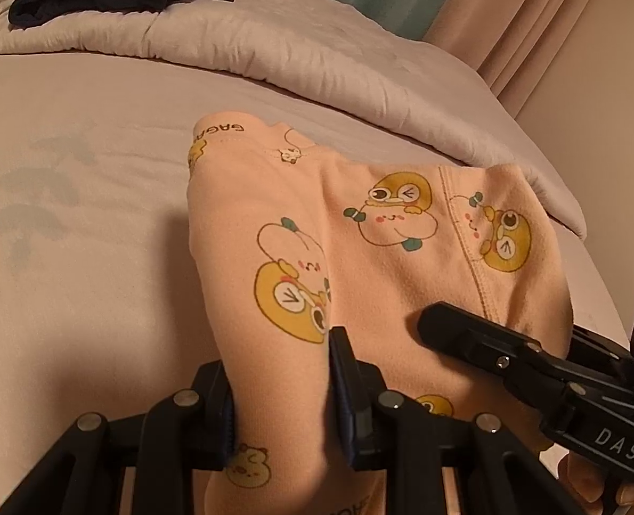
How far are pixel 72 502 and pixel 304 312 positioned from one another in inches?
3.30

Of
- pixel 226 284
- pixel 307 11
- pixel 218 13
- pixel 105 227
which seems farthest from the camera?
pixel 307 11

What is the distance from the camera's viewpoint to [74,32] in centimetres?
22.5

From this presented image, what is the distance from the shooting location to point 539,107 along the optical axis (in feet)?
3.52

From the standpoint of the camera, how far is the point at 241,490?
2.87 inches

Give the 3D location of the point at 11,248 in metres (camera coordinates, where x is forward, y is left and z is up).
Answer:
(0.122, 0.165, 0.005)

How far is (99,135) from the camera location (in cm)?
19.8

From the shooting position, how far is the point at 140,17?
25.8 centimetres

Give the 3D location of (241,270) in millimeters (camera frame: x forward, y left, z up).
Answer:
(102, 24, -4)

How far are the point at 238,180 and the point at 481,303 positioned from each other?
131 mm

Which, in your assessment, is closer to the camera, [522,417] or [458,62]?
[522,417]

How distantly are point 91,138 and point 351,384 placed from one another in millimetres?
240

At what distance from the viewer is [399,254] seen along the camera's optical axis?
162mm

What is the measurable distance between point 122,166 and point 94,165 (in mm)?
21

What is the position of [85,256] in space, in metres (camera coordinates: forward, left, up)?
(0.146, 0.123, 0.000)

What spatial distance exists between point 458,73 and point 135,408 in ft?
3.58

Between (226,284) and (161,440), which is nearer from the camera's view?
(161,440)

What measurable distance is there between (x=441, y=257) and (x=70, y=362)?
0.19 m

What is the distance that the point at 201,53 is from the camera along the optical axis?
1.003 ft

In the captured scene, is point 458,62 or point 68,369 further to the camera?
point 458,62

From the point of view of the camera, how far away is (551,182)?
0.58 meters

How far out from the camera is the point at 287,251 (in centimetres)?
11.2

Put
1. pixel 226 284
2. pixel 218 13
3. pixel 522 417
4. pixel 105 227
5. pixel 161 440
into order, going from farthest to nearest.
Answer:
pixel 218 13
pixel 105 227
pixel 522 417
pixel 226 284
pixel 161 440
